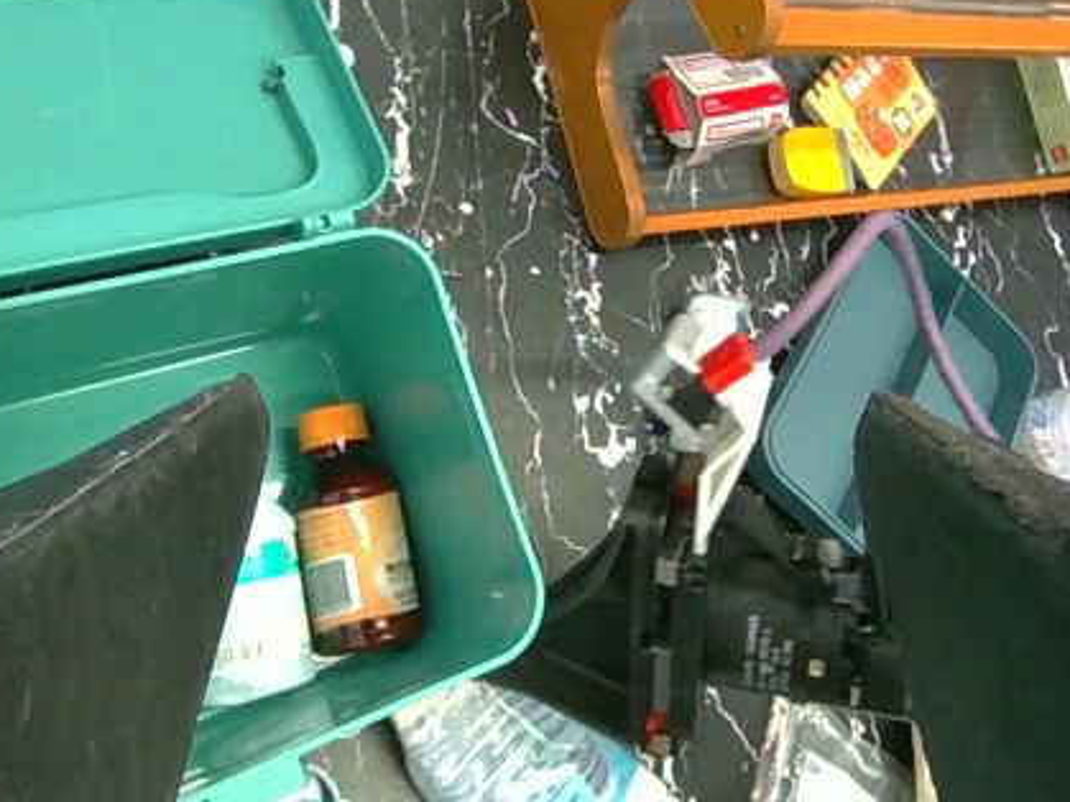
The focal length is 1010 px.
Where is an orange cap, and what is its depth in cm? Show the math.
Pixel: (325, 425)
Endpoints: (299, 432), (366, 417)
Size in the image = sqrt((366 - 299)^2 + (432 - 417)^2) = 69 px
Real size: about 2.8 cm
Distance = focal length * real size / size in the image = 1010 * 2.8 / 69 = 41.0 cm
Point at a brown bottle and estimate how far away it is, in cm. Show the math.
Pixel: (348, 512)
Endpoints: (331, 407), (371, 647)
Size in the image = sqrt((371 - 331)^2 + (647 - 407)^2) = 243 px
Real size: about 9.7 cm
Distance = focal length * real size / size in the image = 1010 * 9.7 / 243 = 40.3 cm
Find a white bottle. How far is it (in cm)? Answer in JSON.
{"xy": [264, 655], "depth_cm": 36.7}
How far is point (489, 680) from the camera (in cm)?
41.5
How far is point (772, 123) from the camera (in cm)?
60.0
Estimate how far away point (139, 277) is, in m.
0.313
